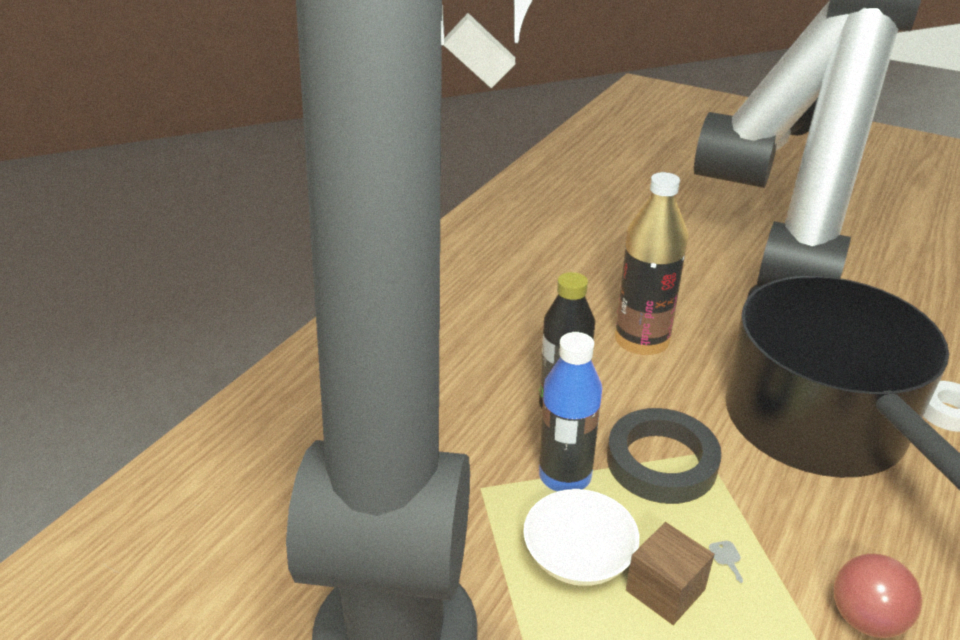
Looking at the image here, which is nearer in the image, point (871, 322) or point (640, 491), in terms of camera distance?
point (640, 491)

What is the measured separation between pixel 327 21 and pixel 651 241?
0.568 meters

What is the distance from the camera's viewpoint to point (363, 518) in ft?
1.801

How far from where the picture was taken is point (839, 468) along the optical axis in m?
0.842

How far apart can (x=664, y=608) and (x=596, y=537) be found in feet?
0.314

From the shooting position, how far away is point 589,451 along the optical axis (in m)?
0.807

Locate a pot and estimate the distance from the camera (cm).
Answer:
(841, 354), 98.0 cm

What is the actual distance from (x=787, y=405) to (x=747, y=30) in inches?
163.08

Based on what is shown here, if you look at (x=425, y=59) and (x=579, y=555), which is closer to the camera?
(x=425, y=59)

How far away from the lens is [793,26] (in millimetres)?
4562

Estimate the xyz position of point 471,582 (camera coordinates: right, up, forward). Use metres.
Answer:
(-0.008, -0.234, 0.748)

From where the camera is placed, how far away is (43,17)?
324.7 centimetres

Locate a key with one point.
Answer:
(727, 557)

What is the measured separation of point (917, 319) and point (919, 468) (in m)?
0.156

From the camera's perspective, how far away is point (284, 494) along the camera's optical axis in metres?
0.830

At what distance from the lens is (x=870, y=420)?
80.0 centimetres

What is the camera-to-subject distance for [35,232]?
3013 mm

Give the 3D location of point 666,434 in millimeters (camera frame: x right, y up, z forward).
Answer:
(198, -122, 893)

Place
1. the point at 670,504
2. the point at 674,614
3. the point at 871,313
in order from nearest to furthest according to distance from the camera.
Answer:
the point at 674,614 < the point at 670,504 < the point at 871,313
